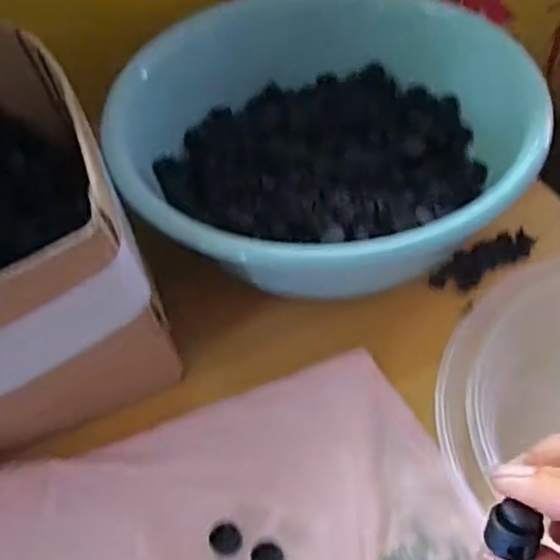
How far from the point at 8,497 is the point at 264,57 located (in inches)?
14.37

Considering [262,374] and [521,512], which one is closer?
[521,512]

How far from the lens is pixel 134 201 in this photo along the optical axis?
434 millimetres

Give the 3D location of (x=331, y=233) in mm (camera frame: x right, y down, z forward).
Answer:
(31, -27, 404)

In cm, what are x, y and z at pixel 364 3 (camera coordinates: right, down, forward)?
(6.7, -21.6, 53.5)

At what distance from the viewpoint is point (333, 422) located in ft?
1.342

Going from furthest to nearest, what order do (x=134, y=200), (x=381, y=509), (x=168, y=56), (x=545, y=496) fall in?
(x=168, y=56), (x=134, y=200), (x=381, y=509), (x=545, y=496)

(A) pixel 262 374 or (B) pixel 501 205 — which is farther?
(A) pixel 262 374

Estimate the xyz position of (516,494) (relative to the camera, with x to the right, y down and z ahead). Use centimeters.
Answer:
(7.3, 6.6, 20.3)

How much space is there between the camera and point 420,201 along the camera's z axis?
0.445m

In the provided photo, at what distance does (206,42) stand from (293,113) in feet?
0.292

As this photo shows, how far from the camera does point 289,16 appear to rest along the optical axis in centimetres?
53.2

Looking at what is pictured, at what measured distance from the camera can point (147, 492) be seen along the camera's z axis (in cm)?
41.2

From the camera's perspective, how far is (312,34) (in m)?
0.551

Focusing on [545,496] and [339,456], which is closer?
[545,496]

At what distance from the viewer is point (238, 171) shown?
517 mm

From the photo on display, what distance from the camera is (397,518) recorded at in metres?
0.378

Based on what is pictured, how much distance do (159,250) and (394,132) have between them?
0.706 ft

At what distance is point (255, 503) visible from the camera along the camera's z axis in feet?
1.293

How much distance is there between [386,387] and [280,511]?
99 mm

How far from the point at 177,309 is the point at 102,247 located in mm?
121

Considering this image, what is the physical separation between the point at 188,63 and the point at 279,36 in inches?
2.99

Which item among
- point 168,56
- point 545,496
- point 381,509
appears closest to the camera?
point 545,496
